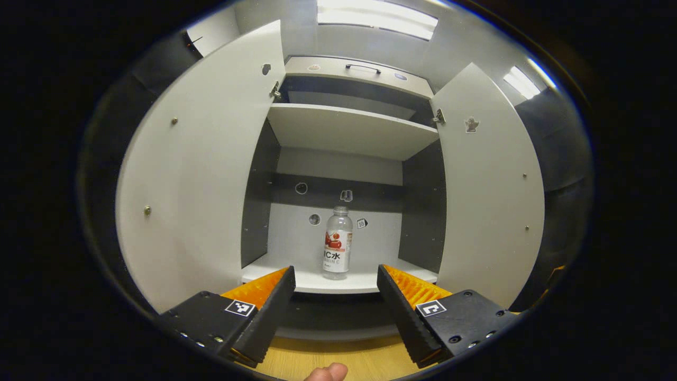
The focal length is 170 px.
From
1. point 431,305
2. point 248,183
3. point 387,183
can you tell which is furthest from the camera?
point 387,183

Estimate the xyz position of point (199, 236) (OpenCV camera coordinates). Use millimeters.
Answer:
(-168, 56, 141)

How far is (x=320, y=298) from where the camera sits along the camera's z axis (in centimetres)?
52.0

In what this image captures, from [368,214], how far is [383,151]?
0.259 meters

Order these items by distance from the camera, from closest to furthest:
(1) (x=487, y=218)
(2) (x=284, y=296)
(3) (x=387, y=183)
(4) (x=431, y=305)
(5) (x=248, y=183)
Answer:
(4) (x=431, y=305)
(2) (x=284, y=296)
(1) (x=487, y=218)
(5) (x=248, y=183)
(3) (x=387, y=183)

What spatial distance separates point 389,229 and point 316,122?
47.9 cm

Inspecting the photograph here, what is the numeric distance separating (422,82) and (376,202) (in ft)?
1.781

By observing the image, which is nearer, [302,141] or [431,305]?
[431,305]

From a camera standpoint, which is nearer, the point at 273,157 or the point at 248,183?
the point at 248,183

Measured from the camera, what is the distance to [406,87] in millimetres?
413

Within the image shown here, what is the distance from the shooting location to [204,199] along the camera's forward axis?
0.157 metres

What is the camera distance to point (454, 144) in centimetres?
34.4

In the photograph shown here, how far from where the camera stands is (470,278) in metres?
0.232

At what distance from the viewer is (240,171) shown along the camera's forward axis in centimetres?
25.8

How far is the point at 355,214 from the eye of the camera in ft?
1.929

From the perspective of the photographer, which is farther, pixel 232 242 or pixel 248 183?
pixel 248 183

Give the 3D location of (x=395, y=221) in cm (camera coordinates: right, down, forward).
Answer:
(20.2, 12.0, 61.7)

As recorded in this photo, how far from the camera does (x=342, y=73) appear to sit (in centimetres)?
38.5

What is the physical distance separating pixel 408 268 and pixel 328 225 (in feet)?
1.006

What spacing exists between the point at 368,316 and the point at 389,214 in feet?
1.402

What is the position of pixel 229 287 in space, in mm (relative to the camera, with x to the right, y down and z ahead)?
(-184, 173, 192)

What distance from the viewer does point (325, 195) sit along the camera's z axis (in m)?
0.574

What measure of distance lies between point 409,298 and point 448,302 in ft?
0.096
